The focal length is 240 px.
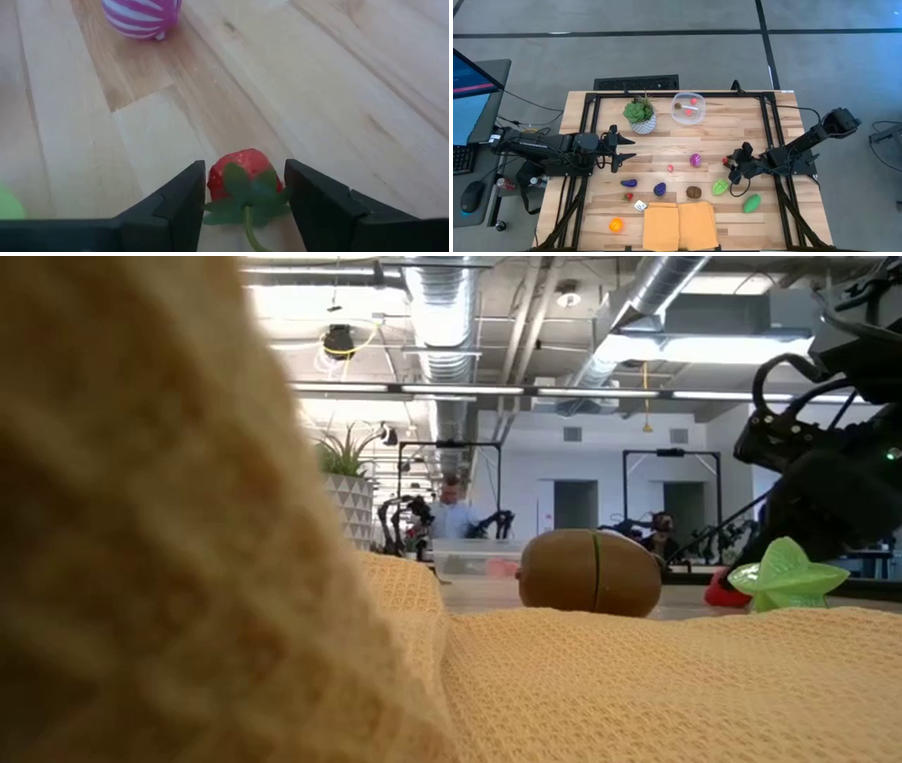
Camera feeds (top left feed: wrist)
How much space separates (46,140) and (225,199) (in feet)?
0.388

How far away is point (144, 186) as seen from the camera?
0.124m

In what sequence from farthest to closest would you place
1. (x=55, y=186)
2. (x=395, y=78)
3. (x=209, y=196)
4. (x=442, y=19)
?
(x=442, y=19) → (x=395, y=78) → (x=55, y=186) → (x=209, y=196)

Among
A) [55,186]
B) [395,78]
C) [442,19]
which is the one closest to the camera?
[55,186]

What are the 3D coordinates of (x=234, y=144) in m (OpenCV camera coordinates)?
(0.005, 0.010, 0.133)

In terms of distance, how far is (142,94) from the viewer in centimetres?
15.4

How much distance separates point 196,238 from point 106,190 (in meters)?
0.066

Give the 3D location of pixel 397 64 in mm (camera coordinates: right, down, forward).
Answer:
(112, -40, 154)

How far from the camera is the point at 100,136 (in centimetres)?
14.1

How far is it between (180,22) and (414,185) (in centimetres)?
18.3

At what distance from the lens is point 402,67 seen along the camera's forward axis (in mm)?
153

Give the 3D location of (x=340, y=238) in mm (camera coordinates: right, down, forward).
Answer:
(32, 31, 64)

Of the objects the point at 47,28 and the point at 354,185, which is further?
the point at 47,28

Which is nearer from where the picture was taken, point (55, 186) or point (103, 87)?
point (55, 186)

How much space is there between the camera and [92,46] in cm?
17.9

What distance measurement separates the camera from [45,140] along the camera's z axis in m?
0.141

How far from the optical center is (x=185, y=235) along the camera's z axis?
7.0cm

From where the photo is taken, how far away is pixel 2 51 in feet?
0.600

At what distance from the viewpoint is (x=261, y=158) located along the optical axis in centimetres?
10.7

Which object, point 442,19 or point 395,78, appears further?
point 442,19

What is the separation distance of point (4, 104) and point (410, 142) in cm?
25.1

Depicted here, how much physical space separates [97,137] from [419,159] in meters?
0.178

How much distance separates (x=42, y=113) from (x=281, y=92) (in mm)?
153
